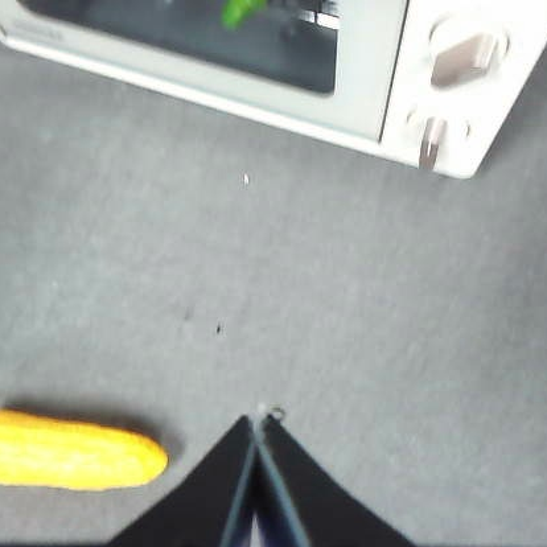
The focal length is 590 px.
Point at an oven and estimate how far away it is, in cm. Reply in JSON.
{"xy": [354, 53], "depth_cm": 32.2}
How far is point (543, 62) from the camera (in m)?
0.445
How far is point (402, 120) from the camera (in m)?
0.361
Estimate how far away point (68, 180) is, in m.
0.454
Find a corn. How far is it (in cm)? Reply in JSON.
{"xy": [61, 449], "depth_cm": 36.9}
